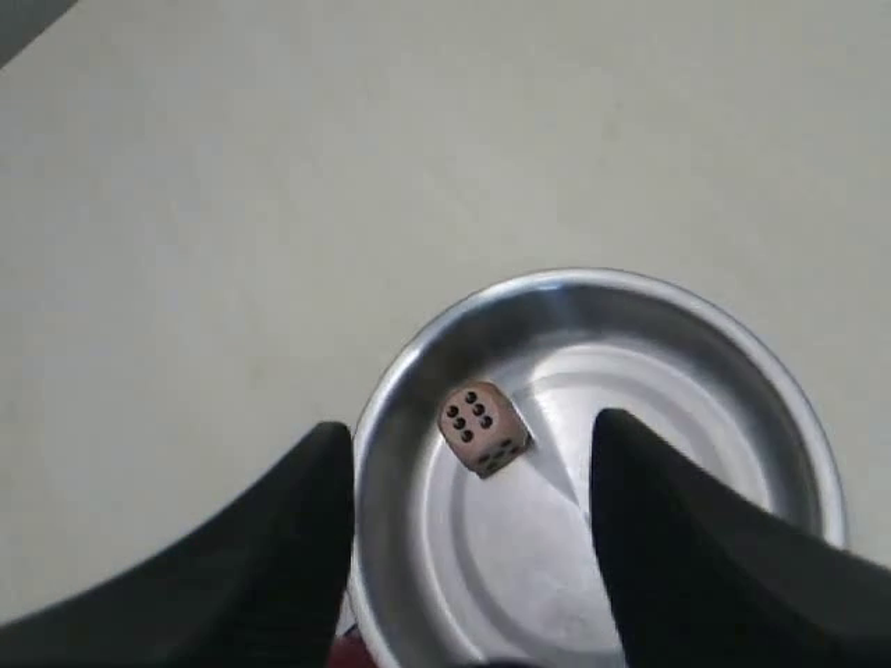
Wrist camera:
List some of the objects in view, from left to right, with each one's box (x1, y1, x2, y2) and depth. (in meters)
silver metal bowl: [349, 270, 846, 668], 0.294 m
wooden die: [439, 381, 530, 477], 0.280 m

